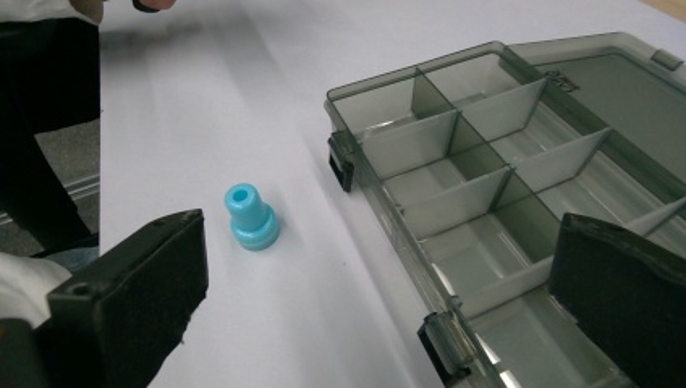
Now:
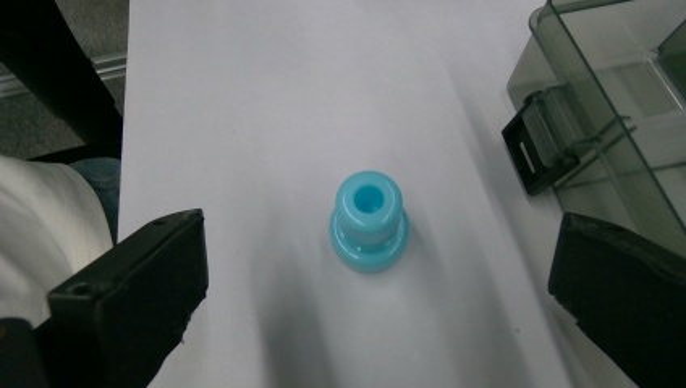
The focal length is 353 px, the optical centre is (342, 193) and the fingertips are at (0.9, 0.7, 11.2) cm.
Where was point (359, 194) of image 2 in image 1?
[236, 194]
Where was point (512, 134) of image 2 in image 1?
[331, 161]
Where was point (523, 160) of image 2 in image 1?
[336, 173]
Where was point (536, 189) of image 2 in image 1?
[346, 188]
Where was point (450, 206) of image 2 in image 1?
[305, 206]
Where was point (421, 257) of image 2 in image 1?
[289, 237]
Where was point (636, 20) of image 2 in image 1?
[380, 104]
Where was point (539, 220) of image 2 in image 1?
[357, 207]
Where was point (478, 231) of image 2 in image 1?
[320, 217]
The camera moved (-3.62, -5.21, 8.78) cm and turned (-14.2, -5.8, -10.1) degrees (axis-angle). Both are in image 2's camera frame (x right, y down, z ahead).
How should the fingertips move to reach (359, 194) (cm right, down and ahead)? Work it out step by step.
Match in image 1: (236, 194)
Lens distortion: small
With the camera's turn undone = (236, 194) rotated by (14.2, 5.8, 10.1) degrees = (280, 90)
Disparity in y = 90 - 194 = -104 px
Pixels from centre = 90 - 193 = -103 px
Depth = (focal length * move down - pixels from centre * move ahead) / disparity = (353 * (-5.21) - (-103) * 8.78) / (-104) = (-1839.13 - (-904.34)) / (-104) = -934.79 / (-104) = 9.0 cm
Right of the camera = (x - centre x) * depth / focal length = (359 - 342) * 9.0 / 353 = 0.4 cm
Down from the camera = (y - centre y) * depth / focal length = (194 - 193) * 9.0 / 353 = 0.0 cm
Offset = (right, down, depth) - fingertips = (0.4, 0.0, 9.0) - (0.9, 0.7, 11.2) = (-0.5, -0.7, -2.2) cm
Between the fingers? maybe
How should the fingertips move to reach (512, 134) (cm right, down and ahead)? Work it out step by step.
Match in image 1: (331, 161)
Lens distortion: small
With the camera's turn undone = (331, 161) rotated by (14.2, 5.8, 10.1) degrees = (381, 71)
Disparity in x = 381 - 512 = -131 px
Pixels from centre = 381 - 342 = 39 px
Depth = (focal length * move right - pixels from centre * move ahead) / disparity = (353 * (-3.62) - 39 * 8.78) / (-131) = (-1277.86 - 342.42) / (-131) = -1620.28 / (-131) = 12.4 cm
Right of the camera = (x - centre x) * depth / focal length = (512 - 342) * 12.4 / 353 = 6.0 cm
Down from the camera = (y - centre y) * depth / focal length = (134 - 193) * 12.4 / 353 = -2.1 cm
Offset = (right, down, depth) - fingertips = (6.0, -2.1, 12.4) - (0.9, 0.7, 11.2) = (5.1, -2.8, 1.2) cm
Between the fingers? no
